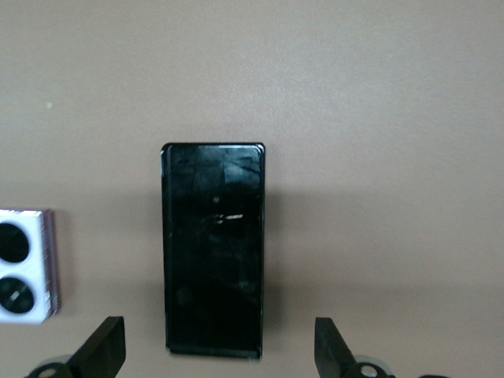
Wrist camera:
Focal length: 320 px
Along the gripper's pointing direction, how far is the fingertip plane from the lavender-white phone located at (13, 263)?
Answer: 6.8 centimeters
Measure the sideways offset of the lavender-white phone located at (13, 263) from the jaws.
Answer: left: 15.4 centimeters
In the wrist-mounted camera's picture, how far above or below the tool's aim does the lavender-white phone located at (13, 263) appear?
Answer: up: 1.2 centimeters
